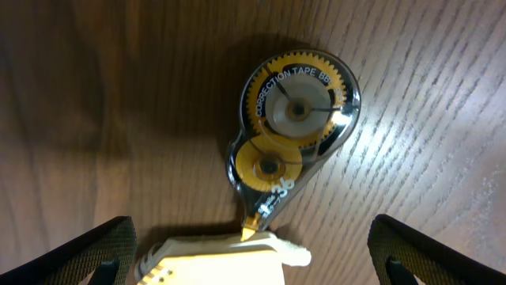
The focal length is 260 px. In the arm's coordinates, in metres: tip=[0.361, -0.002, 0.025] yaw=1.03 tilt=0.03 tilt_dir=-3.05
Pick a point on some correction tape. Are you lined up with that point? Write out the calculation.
Correction tape: pixel (289, 127)
Going straight down, the gripper lands at: (251, 194)
Offset right in the picture ≈ 0.015 m
Offset up in the picture ≈ 0.033 m
Picture right, in the arm's axes = (cos(yaw), sin(yaw)) = (cos(1.03), sin(1.03)) = (0.515, 0.857)
Picture up, in the arm's axes = (-sin(yaw), cos(yaw)) = (-0.857, 0.515)
Move = offset right · picture right + offset up · picture up = 0.015 · (0.515, 0.857) + 0.033 · (-0.857, 0.515) = (-0.021, 0.030) m
Goal = tip + move = (0.361, -0.002) + (-0.021, 0.030) = (0.340, 0.028) m
Length of the move = √((-0.021)² + 0.030²) = 0.037 m
Lined up (within 0.02 m)? 0.037 ≥ 0.02, so no
